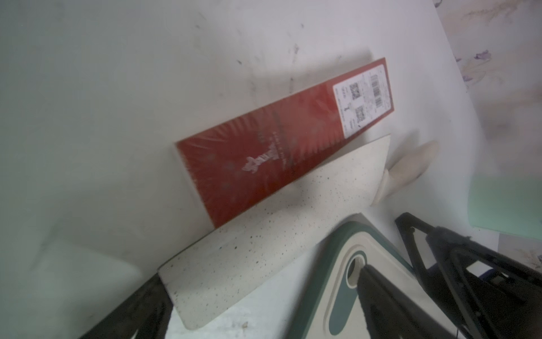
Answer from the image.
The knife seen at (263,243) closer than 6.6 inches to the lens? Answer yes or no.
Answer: yes
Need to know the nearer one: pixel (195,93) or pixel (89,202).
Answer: pixel (89,202)
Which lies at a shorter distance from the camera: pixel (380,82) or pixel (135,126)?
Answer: pixel (135,126)
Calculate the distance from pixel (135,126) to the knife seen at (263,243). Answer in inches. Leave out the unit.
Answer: 3.6
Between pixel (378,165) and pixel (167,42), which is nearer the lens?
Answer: pixel (167,42)
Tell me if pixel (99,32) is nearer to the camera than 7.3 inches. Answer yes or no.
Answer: yes
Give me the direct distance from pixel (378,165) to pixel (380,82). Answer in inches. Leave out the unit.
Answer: 2.8
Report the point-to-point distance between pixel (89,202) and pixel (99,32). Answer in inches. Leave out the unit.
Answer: 2.7
